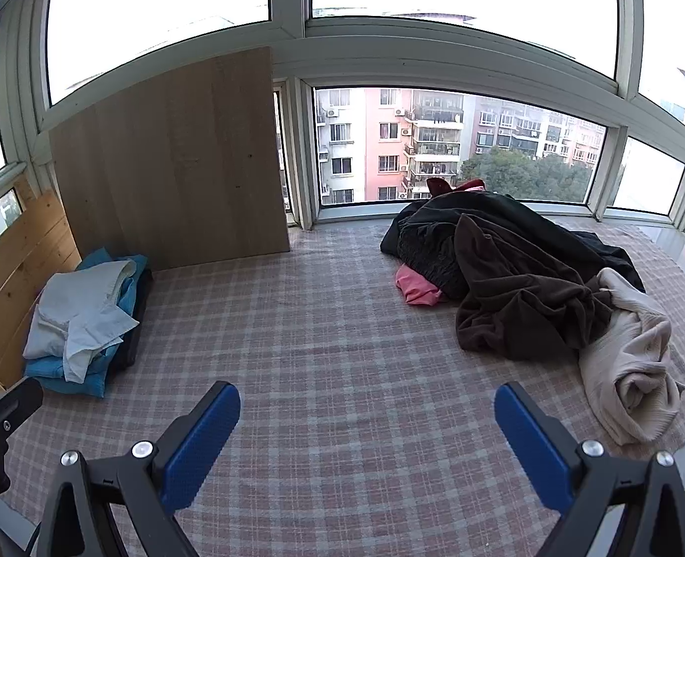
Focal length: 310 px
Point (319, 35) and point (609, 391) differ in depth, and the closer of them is point (609, 391).
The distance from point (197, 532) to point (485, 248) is 0.543 metres.
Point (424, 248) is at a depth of 0.507 metres.
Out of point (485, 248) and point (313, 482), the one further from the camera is point (485, 248).
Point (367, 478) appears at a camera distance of 0.280 metres.
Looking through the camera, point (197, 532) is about 0.223 metres away.
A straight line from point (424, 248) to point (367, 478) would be 0.369 metres long.
